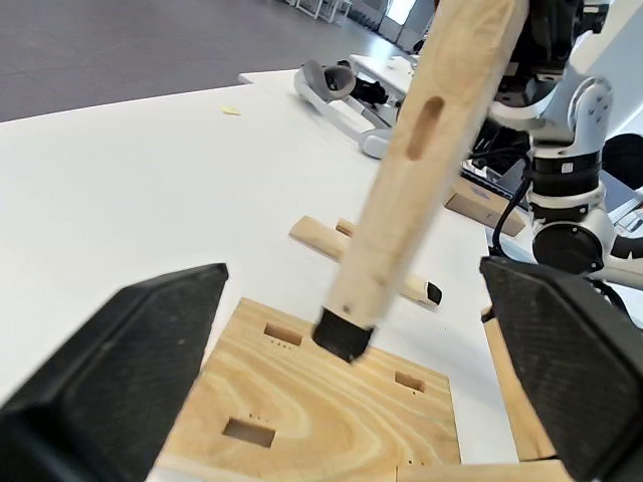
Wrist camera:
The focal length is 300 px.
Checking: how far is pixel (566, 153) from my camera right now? That's 12.9 in.
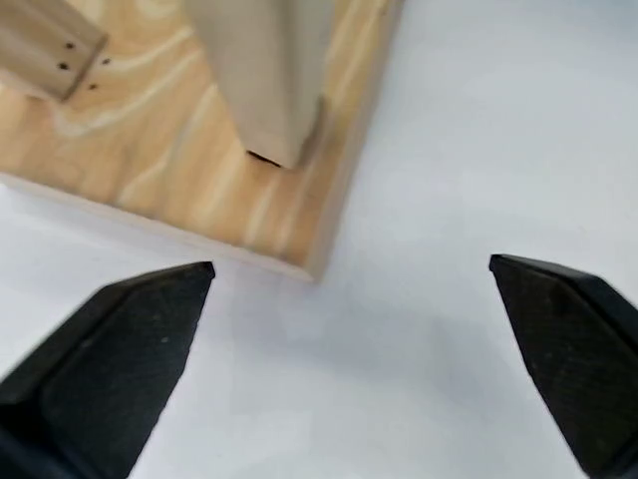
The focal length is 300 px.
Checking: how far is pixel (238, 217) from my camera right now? That's 5.2 in.
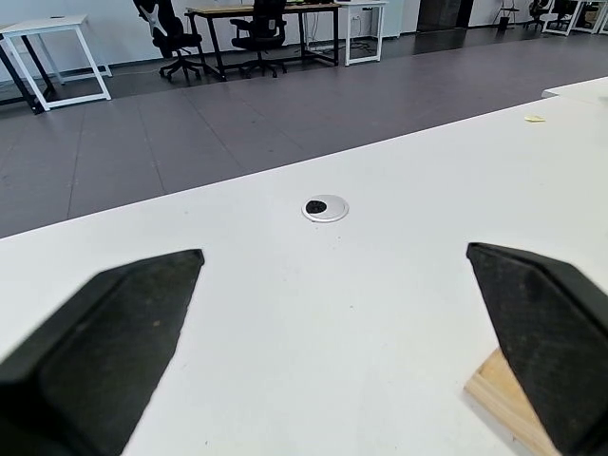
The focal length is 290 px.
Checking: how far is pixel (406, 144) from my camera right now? That's 20.7 in.
